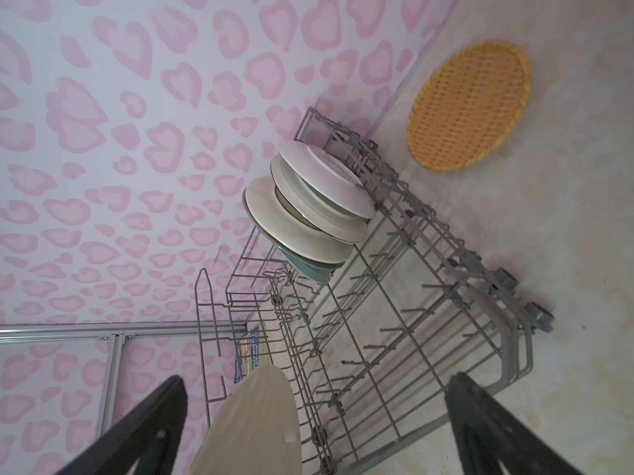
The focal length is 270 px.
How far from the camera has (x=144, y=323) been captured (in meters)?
0.834

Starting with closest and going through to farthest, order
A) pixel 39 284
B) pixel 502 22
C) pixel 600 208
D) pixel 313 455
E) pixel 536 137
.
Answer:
pixel 600 208 < pixel 536 137 < pixel 502 22 < pixel 313 455 < pixel 39 284

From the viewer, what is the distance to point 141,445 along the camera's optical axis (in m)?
0.074

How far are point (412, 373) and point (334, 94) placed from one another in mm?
494

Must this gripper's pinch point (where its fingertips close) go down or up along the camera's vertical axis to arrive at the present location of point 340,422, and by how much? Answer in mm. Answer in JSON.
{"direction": "down", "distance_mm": 284}

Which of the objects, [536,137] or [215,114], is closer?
[536,137]

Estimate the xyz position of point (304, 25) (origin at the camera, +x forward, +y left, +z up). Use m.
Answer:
(0.436, 0.021, 0.325)

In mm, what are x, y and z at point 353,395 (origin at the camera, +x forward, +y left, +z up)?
(503, -69, -281)

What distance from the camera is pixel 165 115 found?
1.531 ft

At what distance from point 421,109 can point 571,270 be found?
12.27 inches

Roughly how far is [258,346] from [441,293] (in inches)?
23.85

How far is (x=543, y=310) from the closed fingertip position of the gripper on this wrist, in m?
0.327

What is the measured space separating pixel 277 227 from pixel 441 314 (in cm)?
27.5

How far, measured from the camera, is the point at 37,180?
476 millimetres

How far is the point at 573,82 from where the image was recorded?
317 millimetres

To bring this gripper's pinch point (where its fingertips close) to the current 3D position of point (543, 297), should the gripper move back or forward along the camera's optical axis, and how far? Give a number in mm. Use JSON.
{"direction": "forward", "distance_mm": 217}

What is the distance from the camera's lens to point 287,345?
2.209ft

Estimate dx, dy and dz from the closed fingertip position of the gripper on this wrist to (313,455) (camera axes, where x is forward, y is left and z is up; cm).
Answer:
(45.0, 0.6, -37.0)

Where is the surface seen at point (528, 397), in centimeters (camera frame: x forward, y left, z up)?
(31.0, -24.6, -17.4)

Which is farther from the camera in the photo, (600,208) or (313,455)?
(313,455)

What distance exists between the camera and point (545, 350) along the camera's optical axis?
0.303 m

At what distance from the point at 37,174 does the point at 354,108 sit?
606 millimetres

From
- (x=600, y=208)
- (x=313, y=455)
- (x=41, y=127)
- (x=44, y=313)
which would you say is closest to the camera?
(x=600, y=208)

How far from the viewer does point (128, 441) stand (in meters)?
0.070

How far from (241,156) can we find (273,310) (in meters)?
0.431

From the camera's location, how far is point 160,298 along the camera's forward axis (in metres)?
0.787

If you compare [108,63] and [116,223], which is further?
[116,223]
